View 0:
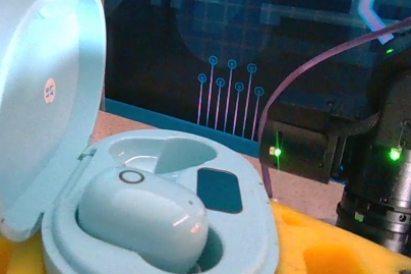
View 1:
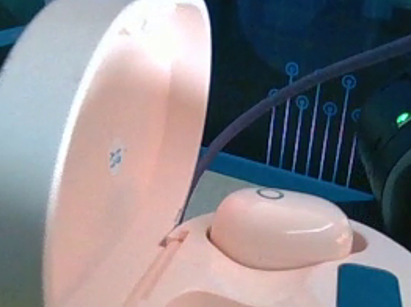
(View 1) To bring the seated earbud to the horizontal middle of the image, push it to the left.
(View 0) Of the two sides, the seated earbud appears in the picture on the left.
